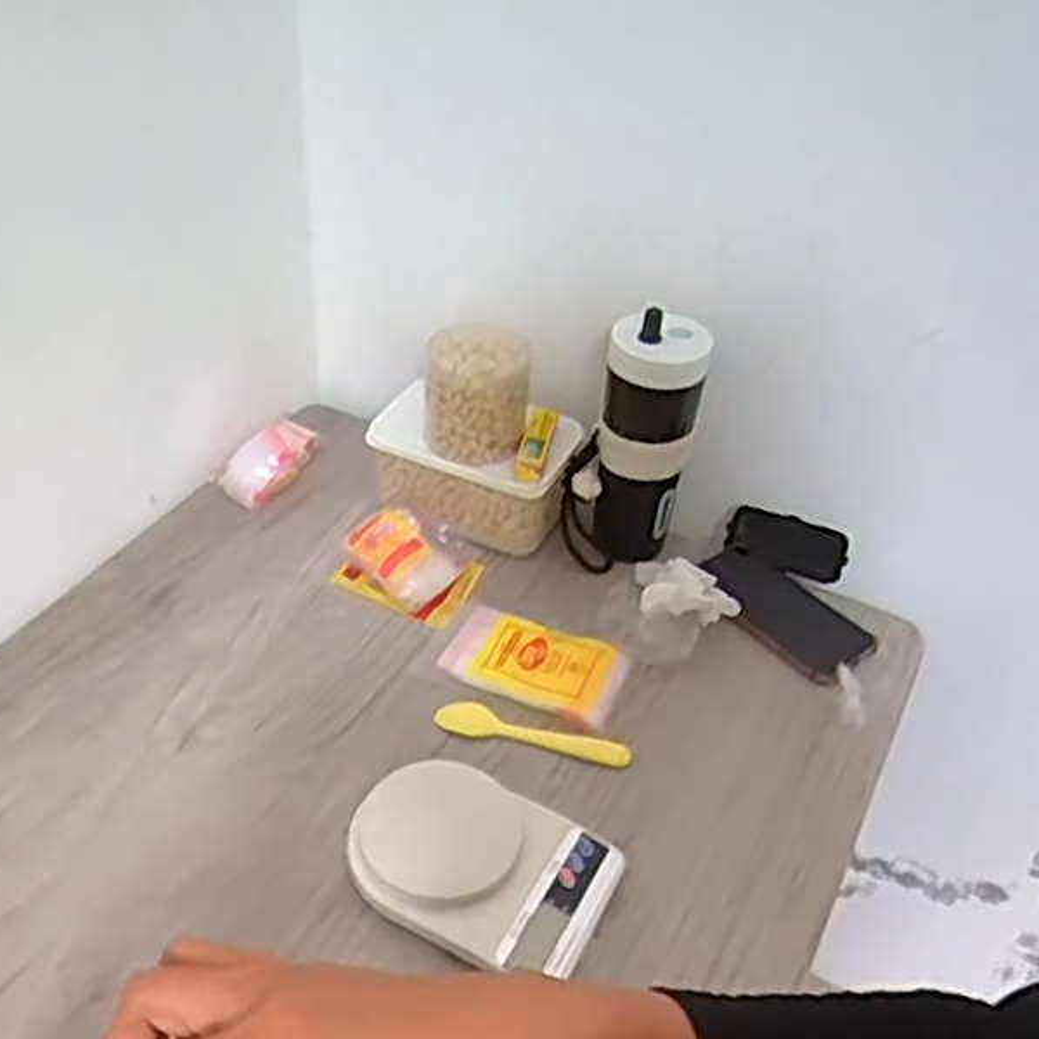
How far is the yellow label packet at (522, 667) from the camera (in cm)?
94.6
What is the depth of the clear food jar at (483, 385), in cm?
103.0
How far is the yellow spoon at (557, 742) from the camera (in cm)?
89.5
